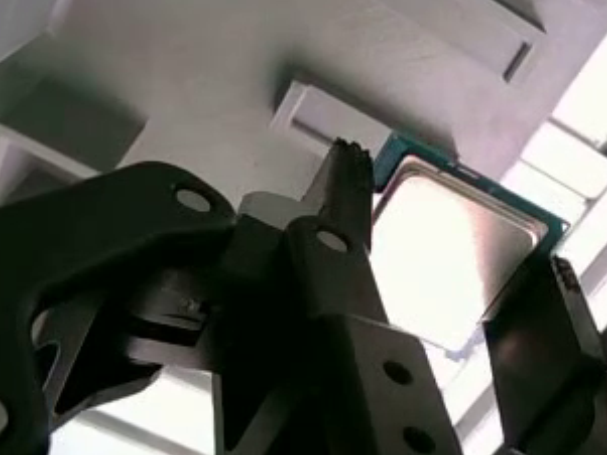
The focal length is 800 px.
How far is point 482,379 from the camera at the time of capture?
0.30 meters

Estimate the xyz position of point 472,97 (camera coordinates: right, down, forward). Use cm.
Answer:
(5.3, -4.0, 24.6)

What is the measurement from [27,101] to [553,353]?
0.18 m

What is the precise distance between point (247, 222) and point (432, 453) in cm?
5.2

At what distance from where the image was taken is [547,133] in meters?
0.26

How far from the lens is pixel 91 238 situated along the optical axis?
0.10 metres

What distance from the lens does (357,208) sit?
12.6 centimetres

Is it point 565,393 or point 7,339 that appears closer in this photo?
point 7,339

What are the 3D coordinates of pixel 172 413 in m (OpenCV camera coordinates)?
(-0.053, 0.076, 0.327)

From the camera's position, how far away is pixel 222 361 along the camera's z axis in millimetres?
113

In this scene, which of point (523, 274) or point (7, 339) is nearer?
point (7, 339)

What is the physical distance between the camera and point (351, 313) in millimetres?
97

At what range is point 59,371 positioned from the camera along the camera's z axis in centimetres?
9.7

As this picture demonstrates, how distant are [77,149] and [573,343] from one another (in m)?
0.16

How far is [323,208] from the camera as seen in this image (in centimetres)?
12.6

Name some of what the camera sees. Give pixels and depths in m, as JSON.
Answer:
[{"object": "cpu", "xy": [448, 242], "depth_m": 0.143}]

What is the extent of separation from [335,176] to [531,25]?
4.67 inches

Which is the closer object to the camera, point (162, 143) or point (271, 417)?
point (271, 417)
